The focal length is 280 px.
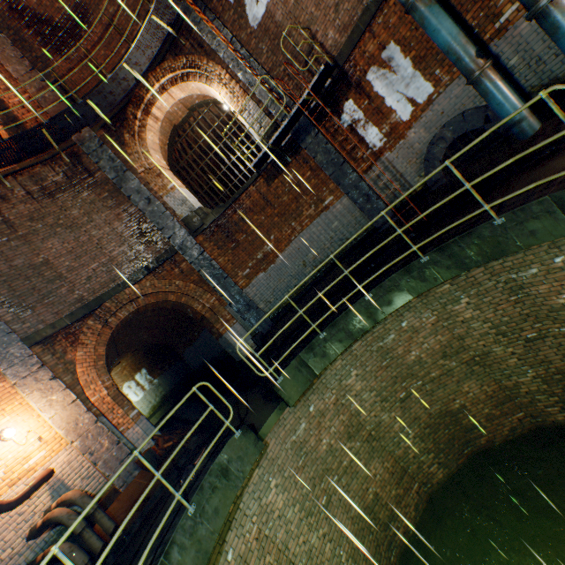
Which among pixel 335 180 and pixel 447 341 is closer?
pixel 447 341

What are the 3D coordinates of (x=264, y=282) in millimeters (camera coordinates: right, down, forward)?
(-653, 16, 10195)

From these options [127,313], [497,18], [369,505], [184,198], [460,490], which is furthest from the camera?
[184,198]

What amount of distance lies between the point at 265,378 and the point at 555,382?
6419 mm

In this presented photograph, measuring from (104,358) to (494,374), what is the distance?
1012 cm

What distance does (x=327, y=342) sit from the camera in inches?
268

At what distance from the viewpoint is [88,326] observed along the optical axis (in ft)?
26.5

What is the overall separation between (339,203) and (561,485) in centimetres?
937

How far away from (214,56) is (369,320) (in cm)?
950

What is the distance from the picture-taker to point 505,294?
558 centimetres

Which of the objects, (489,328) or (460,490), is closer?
(489,328)

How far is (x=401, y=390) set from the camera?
717cm

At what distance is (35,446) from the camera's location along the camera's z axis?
20.6 feet

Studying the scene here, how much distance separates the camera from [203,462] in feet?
18.5

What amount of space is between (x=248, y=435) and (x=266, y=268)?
5.70 metres

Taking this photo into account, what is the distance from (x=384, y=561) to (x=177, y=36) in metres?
15.5

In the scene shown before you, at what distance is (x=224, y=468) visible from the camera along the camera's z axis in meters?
5.25

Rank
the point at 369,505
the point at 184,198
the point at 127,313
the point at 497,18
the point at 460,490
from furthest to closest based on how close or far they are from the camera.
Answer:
1. the point at 184,198
2. the point at 127,313
3. the point at 460,490
4. the point at 369,505
5. the point at 497,18

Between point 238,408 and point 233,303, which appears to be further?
point 233,303

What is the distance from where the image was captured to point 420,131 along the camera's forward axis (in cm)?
754

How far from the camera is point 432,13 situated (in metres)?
5.68

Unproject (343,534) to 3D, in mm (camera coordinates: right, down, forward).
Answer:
(1343, 5517, 6184)

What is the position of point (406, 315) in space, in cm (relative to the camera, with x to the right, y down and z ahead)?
(295, 79, 671)
